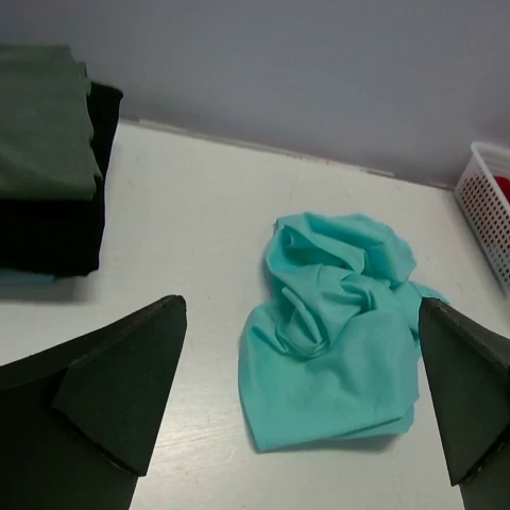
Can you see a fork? no
